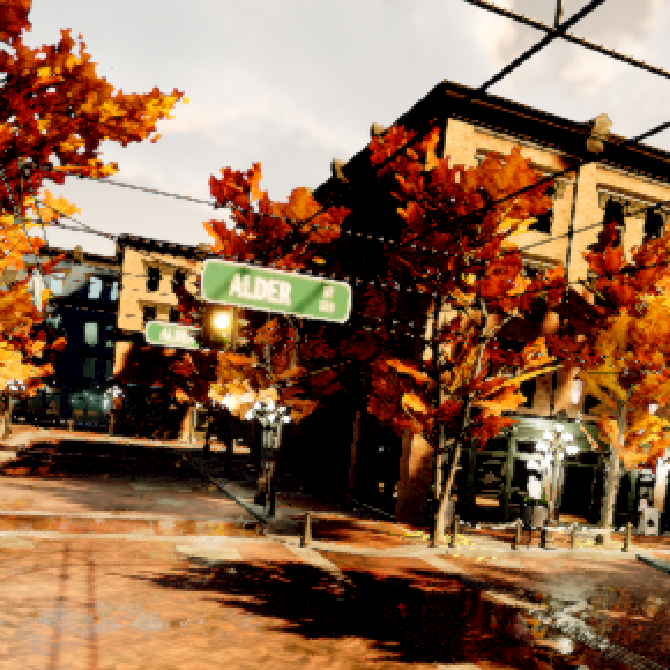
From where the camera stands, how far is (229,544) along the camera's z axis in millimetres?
18066

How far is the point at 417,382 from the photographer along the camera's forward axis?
20037 mm

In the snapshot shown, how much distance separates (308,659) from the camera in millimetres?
9883

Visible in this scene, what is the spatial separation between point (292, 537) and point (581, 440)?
39.2 ft

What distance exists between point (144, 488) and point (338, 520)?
8.55 meters

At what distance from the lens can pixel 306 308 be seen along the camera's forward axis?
9.01 metres

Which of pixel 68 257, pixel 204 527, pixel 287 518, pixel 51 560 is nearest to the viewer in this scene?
pixel 51 560

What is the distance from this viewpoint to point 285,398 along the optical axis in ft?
78.2

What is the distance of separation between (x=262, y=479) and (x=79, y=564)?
1038 centimetres

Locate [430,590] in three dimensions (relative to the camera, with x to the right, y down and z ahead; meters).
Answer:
(2.00, 5.33, 14.58)

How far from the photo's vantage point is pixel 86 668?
910 cm

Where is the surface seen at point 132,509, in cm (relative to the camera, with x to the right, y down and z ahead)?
(-591, 535, 2241)

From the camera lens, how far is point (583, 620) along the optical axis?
13.0 meters

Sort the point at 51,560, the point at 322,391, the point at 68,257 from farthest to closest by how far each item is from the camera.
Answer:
the point at 68,257, the point at 322,391, the point at 51,560

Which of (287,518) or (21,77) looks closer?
(21,77)

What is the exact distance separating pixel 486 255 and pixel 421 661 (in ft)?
34.0

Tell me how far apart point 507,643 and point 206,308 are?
7249 millimetres

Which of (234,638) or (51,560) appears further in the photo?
(51,560)

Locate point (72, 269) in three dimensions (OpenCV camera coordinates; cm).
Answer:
(-2221, -495, 6934)

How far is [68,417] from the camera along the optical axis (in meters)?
68.0

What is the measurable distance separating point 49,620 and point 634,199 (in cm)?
2363

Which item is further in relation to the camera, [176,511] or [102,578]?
[176,511]

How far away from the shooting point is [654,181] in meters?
27.0
